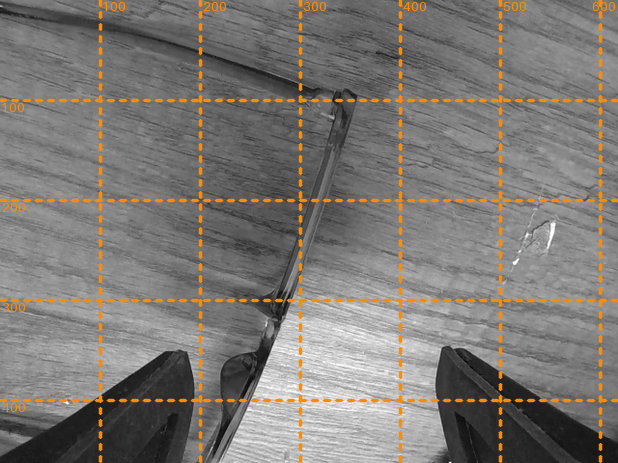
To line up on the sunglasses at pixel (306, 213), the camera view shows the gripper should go up.
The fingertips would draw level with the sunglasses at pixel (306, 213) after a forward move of 5cm.
